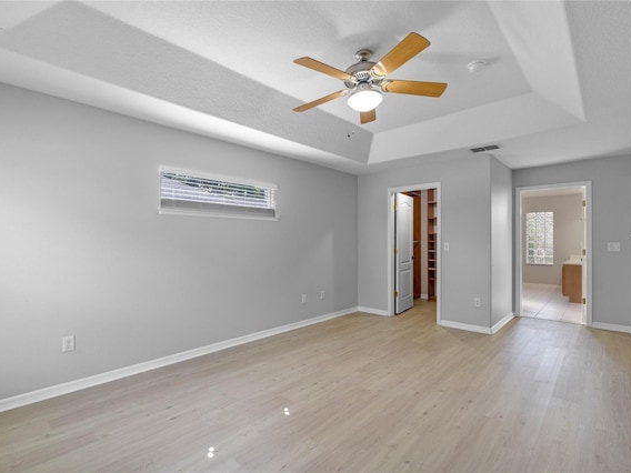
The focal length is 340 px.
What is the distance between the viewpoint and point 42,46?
2201 mm

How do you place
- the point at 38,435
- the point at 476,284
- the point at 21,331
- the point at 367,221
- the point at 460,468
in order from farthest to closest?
the point at 367,221, the point at 476,284, the point at 21,331, the point at 38,435, the point at 460,468

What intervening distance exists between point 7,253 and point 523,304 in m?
7.40

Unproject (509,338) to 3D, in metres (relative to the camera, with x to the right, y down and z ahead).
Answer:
(2.50, 1.31, 4.33)

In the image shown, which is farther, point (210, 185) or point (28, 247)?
point (210, 185)

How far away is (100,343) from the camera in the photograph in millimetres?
3024

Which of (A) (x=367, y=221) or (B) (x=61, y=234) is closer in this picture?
(B) (x=61, y=234)

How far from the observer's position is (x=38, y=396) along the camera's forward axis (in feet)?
8.87

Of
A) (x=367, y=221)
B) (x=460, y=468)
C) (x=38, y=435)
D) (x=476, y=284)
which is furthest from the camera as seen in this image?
(x=367, y=221)

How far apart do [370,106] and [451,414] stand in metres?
2.37

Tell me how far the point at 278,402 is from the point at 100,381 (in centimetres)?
165

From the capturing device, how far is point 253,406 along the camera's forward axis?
2615mm

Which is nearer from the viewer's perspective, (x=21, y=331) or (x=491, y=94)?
(x=21, y=331)

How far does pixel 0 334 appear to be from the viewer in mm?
2549

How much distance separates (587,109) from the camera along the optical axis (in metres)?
3.00

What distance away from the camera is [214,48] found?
256 centimetres

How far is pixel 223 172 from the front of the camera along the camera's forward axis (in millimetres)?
3986

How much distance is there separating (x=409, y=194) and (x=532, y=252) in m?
4.92

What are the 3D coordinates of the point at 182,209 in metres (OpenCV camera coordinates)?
(-1.42, -0.29, 3.60)

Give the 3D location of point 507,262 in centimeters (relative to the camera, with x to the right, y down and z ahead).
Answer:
(299, 41, 524)

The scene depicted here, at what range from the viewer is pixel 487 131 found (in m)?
3.85

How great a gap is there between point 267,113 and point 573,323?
17.2 ft

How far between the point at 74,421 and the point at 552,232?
34.5ft
